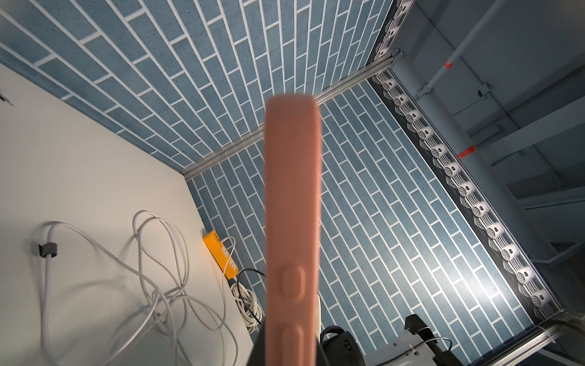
What's the distance from my viewpoint to the orange power strip at pixel 221,254?

65.4 cm

Tell me how far it is between the surface at 61,46 and the orange power strip at pixel 221,254.

53.5 cm

How far is the surface at 519,91 from me, looking through this camera?

189.8 cm

Tell me how far into the scene the surface at 239,135 sits, measured from the camera.

76.3 cm

Which of the surface at 113,96 and the surface at 231,159 is the camera farther from?

the surface at 231,159

Who's closer to the camera, the surface at 354,239 or the surface at 61,46?

the surface at 61,46

Looking at this photo, what's the depth of the surface at 453,326?

66.0 cm

